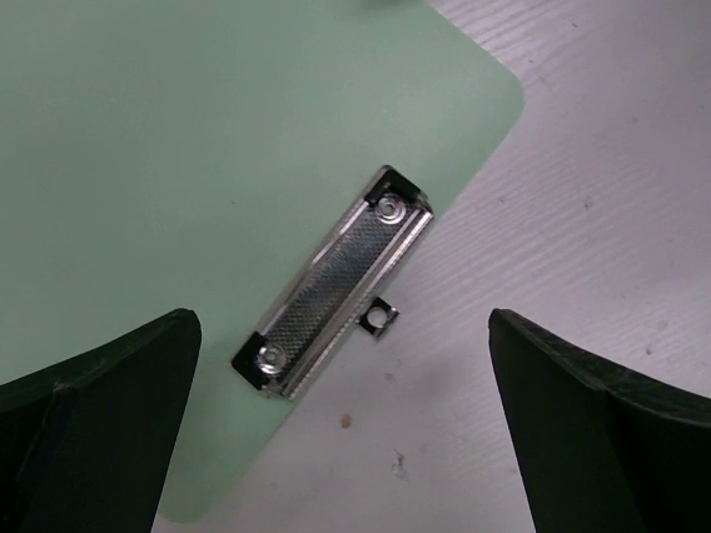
The distance from the camera to the surface at (x=626, y=182) comes out to 192 mm.
The actual distance between the surface at (x=626, y=182) and the surface at (x=364, y=86) is close to 110 mm.
The depth at the surface at (x=179, y=230) is 192 mm.
In camera coordinates, the surface at (x=337, y=419) has a depth of 193 mm.
The distance separating the surface at (x=179, y=230) and the surface at (x=429, y=155) is roughly 102 mm.
